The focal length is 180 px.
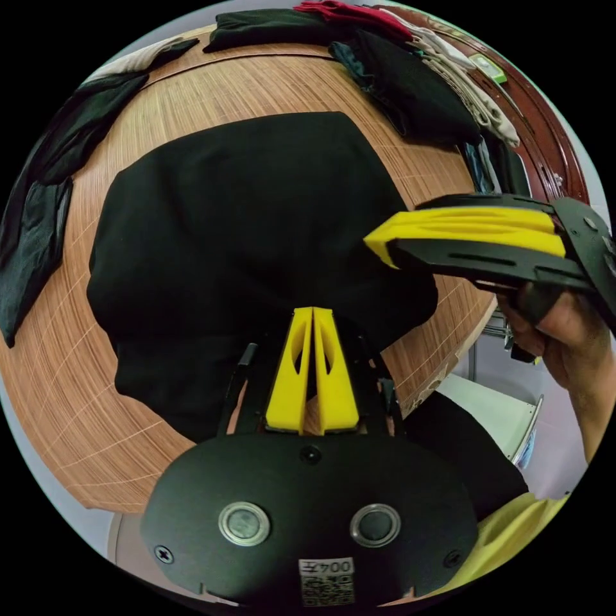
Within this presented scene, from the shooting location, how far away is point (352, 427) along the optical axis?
0.196 ft

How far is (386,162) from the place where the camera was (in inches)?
7.76

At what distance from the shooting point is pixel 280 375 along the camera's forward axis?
0.254 feet

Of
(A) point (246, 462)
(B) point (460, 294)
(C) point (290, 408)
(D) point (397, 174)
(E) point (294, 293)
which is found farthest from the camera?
(B) point (460, 294)

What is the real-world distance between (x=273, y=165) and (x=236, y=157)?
3.2 cm

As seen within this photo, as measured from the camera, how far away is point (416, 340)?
0.217m

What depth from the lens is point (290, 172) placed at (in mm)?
122

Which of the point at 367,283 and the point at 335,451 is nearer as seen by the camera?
the point at 335,451

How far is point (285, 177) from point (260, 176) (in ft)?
0.065

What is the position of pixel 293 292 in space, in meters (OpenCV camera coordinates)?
(-0.012, -0.017, 0.142)

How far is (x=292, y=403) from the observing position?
0.218ft

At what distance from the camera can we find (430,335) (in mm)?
229

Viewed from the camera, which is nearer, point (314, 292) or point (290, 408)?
point (290, 408)

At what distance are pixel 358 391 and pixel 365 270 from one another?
11.2cm

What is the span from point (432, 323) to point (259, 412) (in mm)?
263

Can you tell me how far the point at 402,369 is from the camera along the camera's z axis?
0.212m

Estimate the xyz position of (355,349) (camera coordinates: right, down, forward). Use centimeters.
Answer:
(2.4, 1.8, 9.2)

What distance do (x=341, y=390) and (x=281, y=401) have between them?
1.00 inches

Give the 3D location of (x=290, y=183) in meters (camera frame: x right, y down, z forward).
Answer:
(-0.015, -0.106, 0.124)

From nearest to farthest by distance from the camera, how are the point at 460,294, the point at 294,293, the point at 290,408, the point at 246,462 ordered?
1. the point at 246,462
2. the point at 290,408
3. the point at 294,293
4. the point at 460,294

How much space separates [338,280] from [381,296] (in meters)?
0.047

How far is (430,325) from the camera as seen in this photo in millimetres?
228
